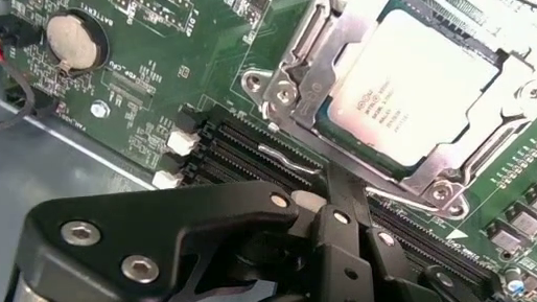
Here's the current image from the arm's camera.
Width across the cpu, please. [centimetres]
about 5 centimetres
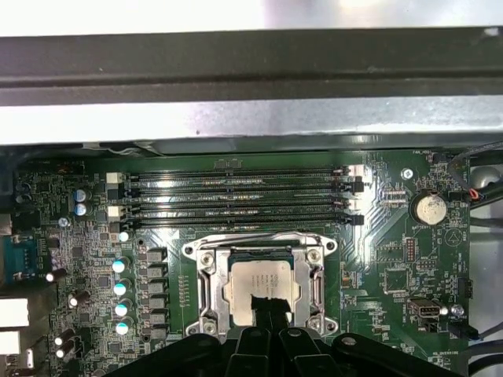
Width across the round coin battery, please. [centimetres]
about 2 centimetres
